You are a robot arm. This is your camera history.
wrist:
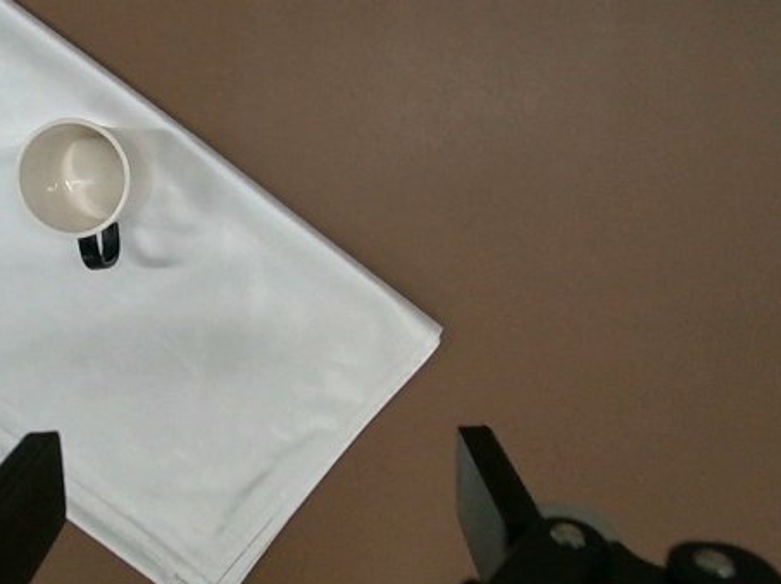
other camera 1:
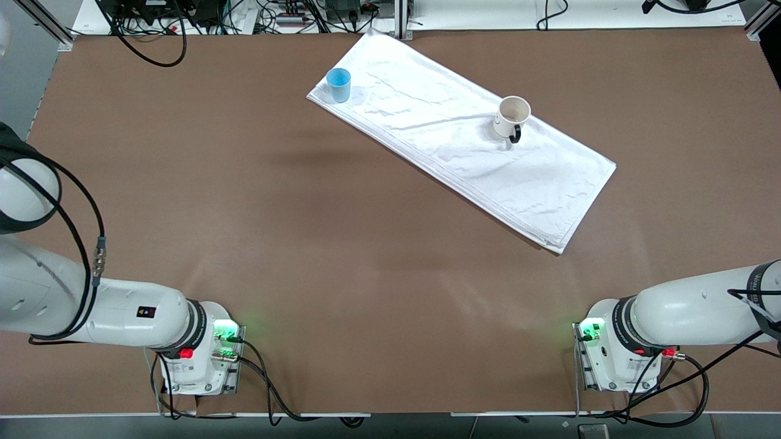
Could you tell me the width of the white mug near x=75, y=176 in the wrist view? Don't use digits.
three inches
